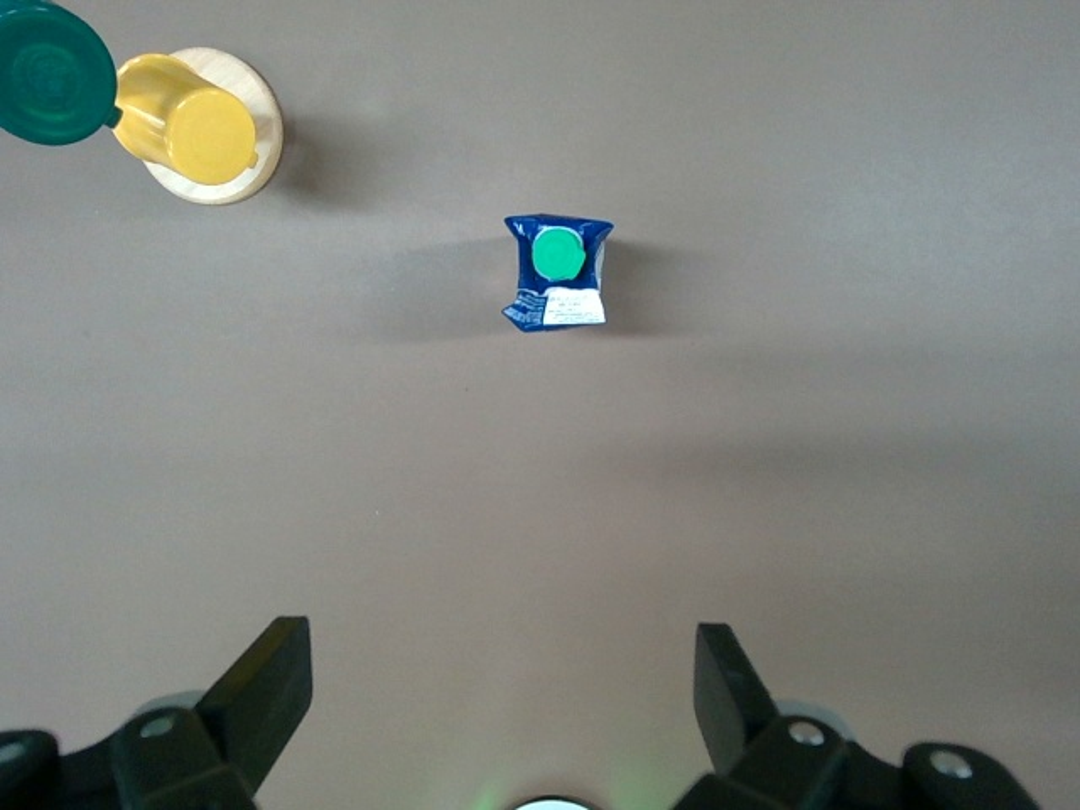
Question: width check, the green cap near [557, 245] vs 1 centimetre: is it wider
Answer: Yep

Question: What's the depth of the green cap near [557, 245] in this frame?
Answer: 0.403 metres

